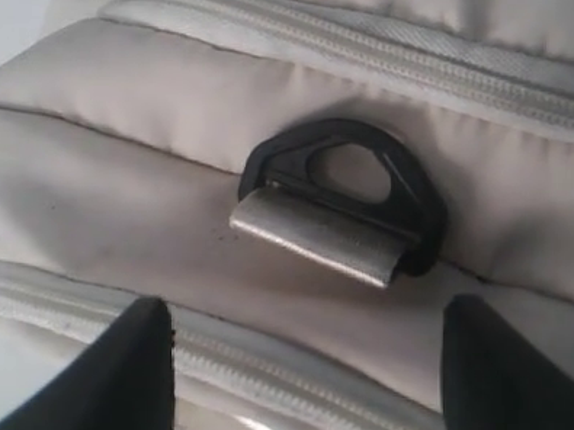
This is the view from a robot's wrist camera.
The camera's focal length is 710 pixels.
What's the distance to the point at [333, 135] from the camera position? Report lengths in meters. 0.156 m
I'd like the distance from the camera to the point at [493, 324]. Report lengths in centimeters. 10.4 cm
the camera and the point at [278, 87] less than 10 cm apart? no
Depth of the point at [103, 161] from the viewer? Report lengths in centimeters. 18.8 cm
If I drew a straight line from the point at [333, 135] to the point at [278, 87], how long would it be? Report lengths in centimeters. 2.0 cm
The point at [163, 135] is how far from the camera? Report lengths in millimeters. 186 mm
